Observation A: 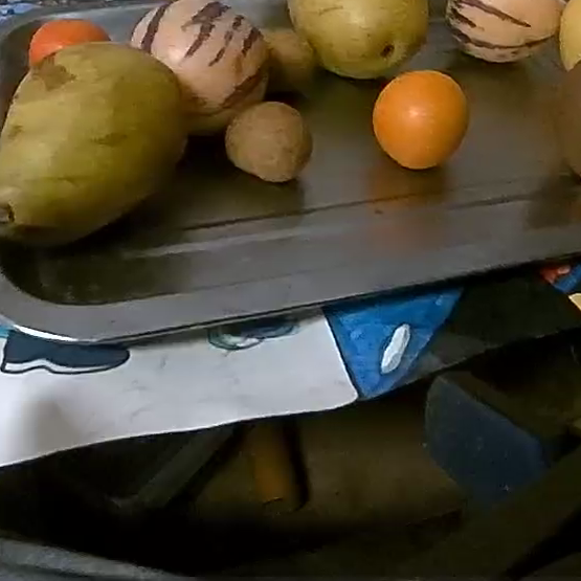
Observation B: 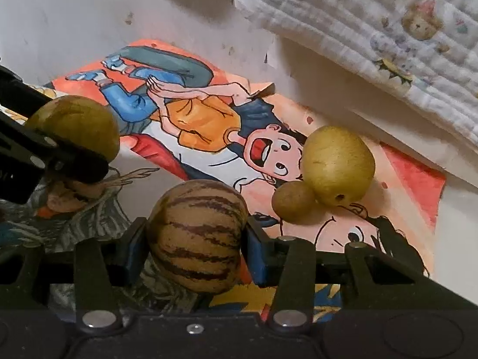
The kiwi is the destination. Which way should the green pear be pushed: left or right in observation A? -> Left
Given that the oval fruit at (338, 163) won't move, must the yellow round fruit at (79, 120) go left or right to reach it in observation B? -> Right
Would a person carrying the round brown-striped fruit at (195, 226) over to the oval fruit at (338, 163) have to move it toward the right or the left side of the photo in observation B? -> Right
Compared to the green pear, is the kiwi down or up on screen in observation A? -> Down
